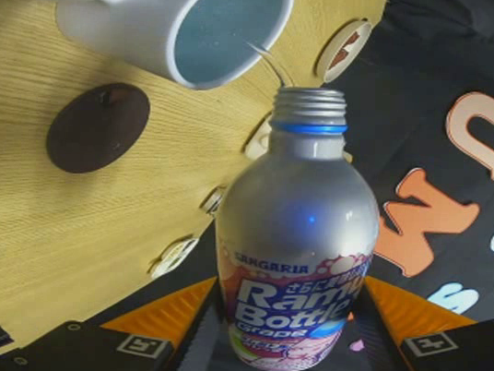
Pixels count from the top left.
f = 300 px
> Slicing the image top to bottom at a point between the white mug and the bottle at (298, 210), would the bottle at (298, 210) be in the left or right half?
Right.
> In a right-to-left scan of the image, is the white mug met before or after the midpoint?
After.
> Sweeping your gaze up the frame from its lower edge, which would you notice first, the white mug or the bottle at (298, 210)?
The bottle.
